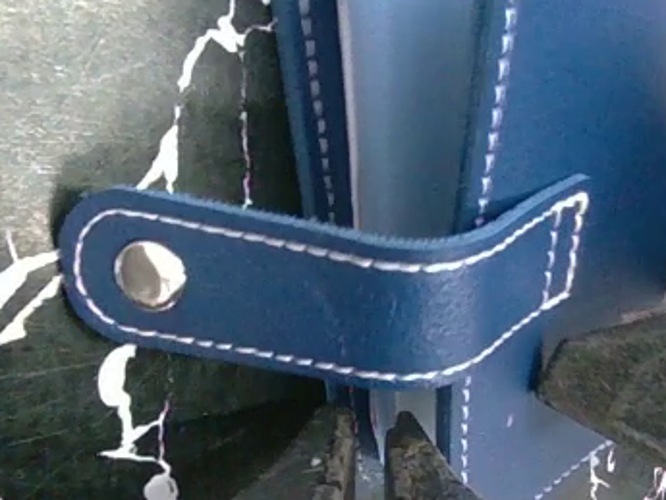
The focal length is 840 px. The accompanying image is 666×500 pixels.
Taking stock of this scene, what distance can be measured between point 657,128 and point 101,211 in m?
0.088

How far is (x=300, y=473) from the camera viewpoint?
0.344 ft

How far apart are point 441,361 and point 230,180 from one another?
0.141 ft

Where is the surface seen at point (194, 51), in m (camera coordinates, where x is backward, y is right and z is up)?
(-0.119, -0.019, 0.027)

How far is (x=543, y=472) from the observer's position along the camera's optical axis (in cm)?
15.1

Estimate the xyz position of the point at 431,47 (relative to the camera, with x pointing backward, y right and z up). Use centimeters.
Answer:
(-11.7, 1.4, 2.8)

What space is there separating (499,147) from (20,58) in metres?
0.059

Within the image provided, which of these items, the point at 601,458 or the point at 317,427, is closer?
the point at 317,427

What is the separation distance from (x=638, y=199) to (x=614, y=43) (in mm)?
36

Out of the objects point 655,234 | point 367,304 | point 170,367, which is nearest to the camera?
point 367,304

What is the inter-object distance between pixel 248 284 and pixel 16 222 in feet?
0.099

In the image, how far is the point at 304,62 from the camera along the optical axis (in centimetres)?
11.7

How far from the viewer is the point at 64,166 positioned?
0.364 ft

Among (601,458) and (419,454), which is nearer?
(419,454)

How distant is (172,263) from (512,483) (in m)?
0.074

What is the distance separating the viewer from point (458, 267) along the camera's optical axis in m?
0.103

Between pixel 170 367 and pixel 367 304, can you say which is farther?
pixel 170 367

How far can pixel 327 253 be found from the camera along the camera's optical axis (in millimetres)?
103

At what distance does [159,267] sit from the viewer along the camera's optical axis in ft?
0.360

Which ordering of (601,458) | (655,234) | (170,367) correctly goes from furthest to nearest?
(601,458)
(655,234)
(170,367)

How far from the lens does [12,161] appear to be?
0.107 m

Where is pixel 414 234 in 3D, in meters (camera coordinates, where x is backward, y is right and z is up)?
(-0.125, 0.012, 0.002)

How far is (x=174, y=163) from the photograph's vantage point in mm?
121
